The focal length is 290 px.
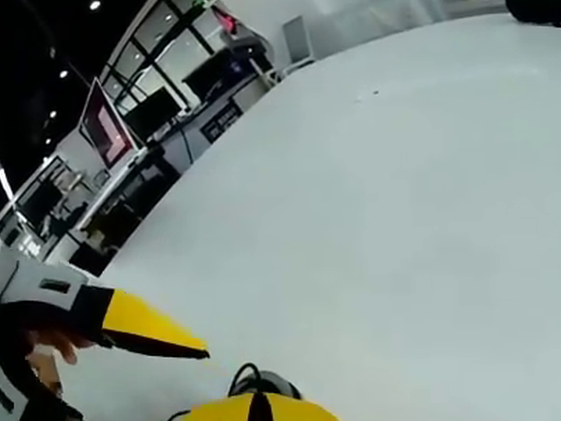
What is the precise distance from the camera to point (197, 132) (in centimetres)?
196.9

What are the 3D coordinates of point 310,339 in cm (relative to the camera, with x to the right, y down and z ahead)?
(2.0, 7.8, 16.6)

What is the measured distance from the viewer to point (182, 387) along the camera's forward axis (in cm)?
18.3

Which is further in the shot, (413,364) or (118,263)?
(118,263)

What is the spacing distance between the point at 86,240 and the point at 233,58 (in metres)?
2.717

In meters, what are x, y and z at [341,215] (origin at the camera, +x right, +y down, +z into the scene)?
(0.051, 0.004, 0.244)

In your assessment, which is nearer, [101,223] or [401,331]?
[401,331]

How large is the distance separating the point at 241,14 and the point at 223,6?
16.7cm

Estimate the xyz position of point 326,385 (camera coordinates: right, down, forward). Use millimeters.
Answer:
(26, 94, 137)

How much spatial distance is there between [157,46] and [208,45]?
0.768 metres

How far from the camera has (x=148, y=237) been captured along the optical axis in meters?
0.487

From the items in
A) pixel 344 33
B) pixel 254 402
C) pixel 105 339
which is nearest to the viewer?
pixel 254 402

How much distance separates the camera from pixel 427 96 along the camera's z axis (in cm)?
33.2

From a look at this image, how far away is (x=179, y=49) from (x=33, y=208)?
2.593 metres

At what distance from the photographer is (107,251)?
10.309 ft

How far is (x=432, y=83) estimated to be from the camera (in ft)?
1.163

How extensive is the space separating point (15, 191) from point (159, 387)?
212.57 inches

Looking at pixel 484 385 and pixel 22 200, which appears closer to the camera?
pixel 484 385

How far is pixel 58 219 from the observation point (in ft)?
9.293

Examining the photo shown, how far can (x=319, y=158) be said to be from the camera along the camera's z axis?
1.145 feet

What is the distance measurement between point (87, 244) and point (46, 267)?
3.602 m

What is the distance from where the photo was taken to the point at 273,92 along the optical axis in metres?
0.905

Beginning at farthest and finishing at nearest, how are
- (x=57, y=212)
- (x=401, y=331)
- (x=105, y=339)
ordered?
(x=57, y=212) → (x=401, y=331) → (x=105, y=339)
